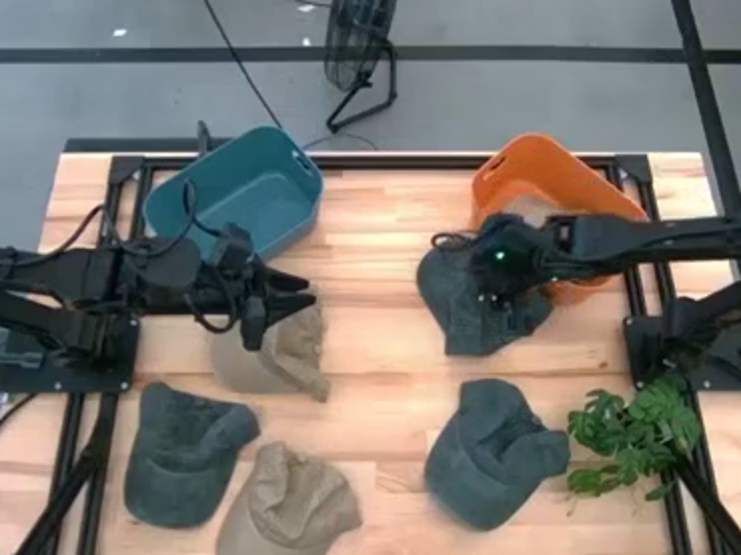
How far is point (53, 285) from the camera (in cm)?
70.3
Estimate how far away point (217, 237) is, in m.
0.78
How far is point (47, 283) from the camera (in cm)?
70.4
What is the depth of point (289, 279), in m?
0.82
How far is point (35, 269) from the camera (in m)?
0.71
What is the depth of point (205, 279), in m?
0.75
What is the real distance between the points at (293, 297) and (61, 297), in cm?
25.9
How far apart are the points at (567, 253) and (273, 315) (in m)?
0.37
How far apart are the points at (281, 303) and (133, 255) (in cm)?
18.8
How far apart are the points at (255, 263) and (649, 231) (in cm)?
48.3
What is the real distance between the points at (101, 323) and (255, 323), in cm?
35.3
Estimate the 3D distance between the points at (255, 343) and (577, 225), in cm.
41.4
